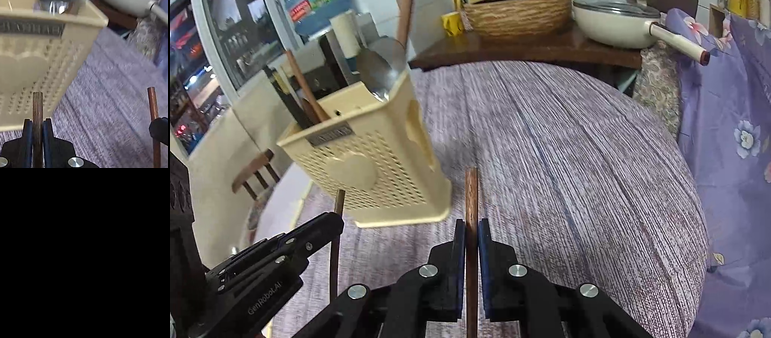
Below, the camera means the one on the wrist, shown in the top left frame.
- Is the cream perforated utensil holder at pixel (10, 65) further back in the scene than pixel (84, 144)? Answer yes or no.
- no
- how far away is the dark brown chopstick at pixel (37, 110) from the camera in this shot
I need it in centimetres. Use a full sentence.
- Looking through the camera, the dark brown chopstick at pixel (37, 110) is about 12.3cm away.
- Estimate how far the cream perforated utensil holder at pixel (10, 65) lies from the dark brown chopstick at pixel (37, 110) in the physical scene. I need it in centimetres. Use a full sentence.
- In the real scene, the dark brown chopstick at pixel (37, 110) and the cream perforated utensil holder at pixel (10, 65) are separated by 4.4cm, point to point.
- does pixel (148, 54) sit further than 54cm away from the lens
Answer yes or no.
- yes
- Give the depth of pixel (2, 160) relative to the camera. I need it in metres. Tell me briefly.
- The camera sees pixel (2, 160) at a depth of 0.074m.
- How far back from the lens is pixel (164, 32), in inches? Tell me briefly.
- In camera coordinates, pixel (164, 32) has a depth of 27.9in.
